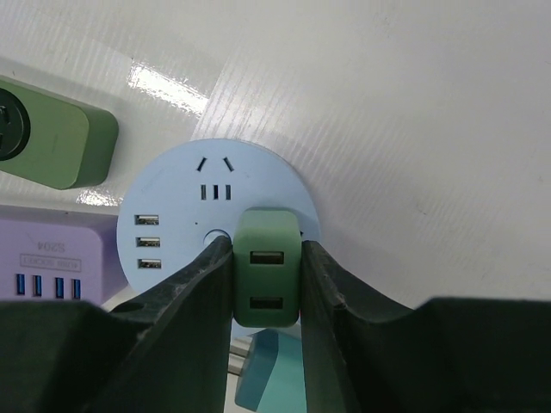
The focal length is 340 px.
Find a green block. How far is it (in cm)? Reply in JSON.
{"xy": [67, 151], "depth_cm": 17.1}
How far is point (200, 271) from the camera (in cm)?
10.1
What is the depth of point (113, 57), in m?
0.191
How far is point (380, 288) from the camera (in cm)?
20.7
